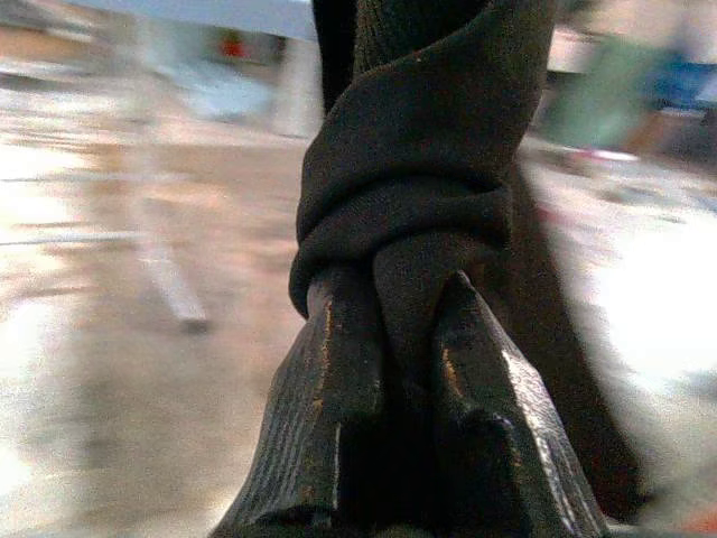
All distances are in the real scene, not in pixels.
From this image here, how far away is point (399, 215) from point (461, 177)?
1.5 centimetres

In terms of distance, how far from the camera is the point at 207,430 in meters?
0.86

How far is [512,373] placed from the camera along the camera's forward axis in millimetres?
60

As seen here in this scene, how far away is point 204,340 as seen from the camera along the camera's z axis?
0.98 metres

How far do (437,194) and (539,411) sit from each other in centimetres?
3.9

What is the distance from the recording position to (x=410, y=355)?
0.221 ft

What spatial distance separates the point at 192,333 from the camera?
3.226ft

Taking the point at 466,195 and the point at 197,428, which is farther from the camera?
the point at 197,428

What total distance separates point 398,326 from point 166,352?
97.3 cm

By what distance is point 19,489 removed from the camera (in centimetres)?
75.8

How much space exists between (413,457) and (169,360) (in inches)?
38.00

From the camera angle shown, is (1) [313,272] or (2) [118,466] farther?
(2) [118,466]

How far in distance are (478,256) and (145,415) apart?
927 millimetres

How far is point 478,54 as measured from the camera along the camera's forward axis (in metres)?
0.08

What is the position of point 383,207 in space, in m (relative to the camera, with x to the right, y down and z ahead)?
(0.005, -0.010, 0.079)

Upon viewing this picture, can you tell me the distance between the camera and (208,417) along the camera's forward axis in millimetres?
875

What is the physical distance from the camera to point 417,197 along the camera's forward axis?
79 millimetres

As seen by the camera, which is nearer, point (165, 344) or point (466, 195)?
point (466, 195)

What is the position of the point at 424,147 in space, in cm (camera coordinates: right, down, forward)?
(1.2, -2.1, 8.2)

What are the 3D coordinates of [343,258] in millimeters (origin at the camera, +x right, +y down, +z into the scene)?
(-2, -1, 81)
